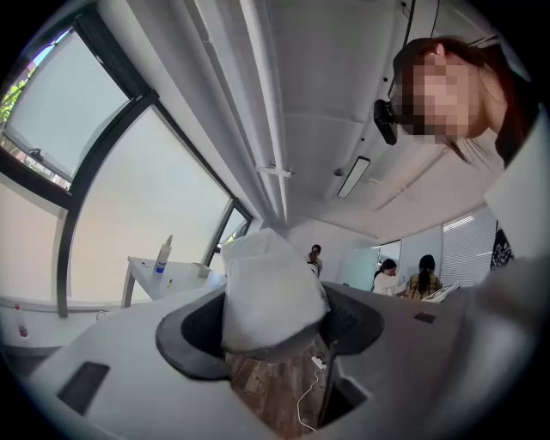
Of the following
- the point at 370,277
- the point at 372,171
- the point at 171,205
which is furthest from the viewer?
the point at 370,277

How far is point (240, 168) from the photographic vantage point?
141.6 centimetres

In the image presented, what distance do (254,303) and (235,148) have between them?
1425 mm

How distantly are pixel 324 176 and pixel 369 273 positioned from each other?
2741 mm

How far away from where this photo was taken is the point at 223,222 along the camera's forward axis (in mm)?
1875

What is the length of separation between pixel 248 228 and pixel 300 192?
1968 millimetres

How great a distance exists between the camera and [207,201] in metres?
1.544

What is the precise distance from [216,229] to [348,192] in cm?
246.5

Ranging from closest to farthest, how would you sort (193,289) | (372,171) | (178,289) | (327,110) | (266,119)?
(178,289) → (193,289) → (266,119) → (327,110) → (372,171)

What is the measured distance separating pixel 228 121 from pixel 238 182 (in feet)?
2.250

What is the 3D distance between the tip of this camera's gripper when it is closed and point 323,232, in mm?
3482

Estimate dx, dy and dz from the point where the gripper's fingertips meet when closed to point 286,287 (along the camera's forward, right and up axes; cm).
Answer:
(-2.3, 0.3, 0.4)

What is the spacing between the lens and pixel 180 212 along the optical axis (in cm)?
119.5

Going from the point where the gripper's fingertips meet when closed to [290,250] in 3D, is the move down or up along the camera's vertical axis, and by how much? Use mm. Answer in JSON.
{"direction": "up", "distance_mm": 27}

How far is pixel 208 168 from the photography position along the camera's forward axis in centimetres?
131.8

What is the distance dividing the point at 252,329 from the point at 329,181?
327.5cm

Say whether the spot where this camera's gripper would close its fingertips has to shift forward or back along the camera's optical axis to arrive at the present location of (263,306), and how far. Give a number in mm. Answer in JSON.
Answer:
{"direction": "back", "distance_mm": 31}

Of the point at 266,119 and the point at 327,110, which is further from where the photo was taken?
the point at 327,110

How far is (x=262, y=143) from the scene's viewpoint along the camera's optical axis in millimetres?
1070

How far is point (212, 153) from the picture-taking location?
1.060 meters

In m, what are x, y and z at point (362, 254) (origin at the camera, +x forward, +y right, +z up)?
(2.933, 2.372, -0.916)

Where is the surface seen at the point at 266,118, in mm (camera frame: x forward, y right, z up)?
(929, -42, 864)

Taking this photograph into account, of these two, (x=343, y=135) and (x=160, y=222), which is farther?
(x=343, y=135)

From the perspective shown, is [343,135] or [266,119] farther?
[343,135]

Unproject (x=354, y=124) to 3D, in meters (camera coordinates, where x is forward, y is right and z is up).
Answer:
(1.436, 1.203, 1.398)

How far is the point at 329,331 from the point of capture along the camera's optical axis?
0.236 ft

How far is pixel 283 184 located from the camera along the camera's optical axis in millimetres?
1556
